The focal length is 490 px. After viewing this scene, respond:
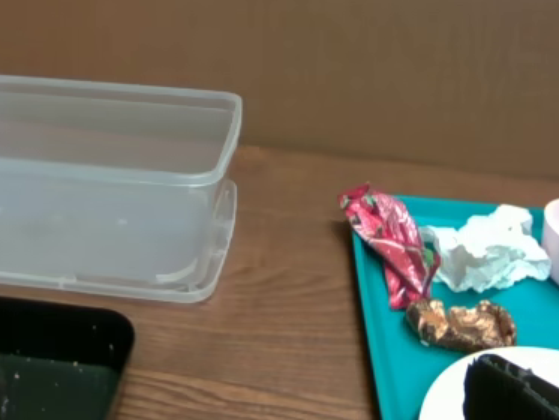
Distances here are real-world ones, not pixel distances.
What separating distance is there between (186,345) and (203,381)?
0.032 m

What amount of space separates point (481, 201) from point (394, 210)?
0.156 metres

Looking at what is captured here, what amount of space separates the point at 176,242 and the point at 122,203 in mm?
47

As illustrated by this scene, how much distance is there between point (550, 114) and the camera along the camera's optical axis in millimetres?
578

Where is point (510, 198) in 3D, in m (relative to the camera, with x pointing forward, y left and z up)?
(0.557, -0.252, 0.013)

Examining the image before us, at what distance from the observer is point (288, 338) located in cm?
33.9

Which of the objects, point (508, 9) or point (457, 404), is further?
point (508, 9)

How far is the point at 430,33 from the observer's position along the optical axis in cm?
54.0

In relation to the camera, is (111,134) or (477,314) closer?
(477,314)

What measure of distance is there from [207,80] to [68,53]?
183 mm

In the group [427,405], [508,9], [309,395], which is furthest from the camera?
[508,9]

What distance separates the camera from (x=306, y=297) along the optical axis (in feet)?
1.242

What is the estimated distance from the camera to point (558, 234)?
39.7 centimetres

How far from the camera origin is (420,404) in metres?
0.301

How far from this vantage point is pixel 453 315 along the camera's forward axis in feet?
1.096

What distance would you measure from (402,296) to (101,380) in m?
0.223

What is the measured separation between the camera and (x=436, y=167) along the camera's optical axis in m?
0.614

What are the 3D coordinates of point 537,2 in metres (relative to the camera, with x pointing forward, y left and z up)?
(0.518, -0.264, 0.214)

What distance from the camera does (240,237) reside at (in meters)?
0.439

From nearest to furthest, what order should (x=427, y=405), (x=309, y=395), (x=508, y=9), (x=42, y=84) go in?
(x=427, y=405) → (x=309, y=395) → (x=42, y=84) → (x=508, y=9)

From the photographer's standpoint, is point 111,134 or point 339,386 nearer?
point 339,386

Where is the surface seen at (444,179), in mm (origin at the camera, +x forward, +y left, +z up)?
(585, -190, 36)

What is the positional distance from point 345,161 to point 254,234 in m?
0.205
